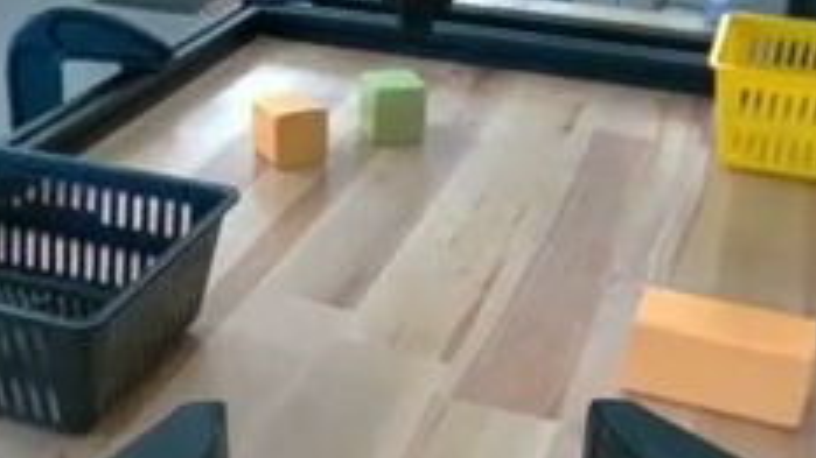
1. If two balls were rolled at equal speed straight from the camera, one to the orange block seen at (719, 354) and one to the green block seen at (393, 96), which object would be hit first, the green block seen at (393, 96) or the orange block seen at (719, 354)?
The orange block
2. If every pixel's x is replaced by image width minus x, does the green block seen at (393, 96) then sit to the right or left of the orange block seen at (719, 354)?
Right
3. Suppose a tracker confused the two and placed the orange block seen at (719, 354) at the green block seen at (393, 96)'s location. In the image, is its error toward the right or left?
Left
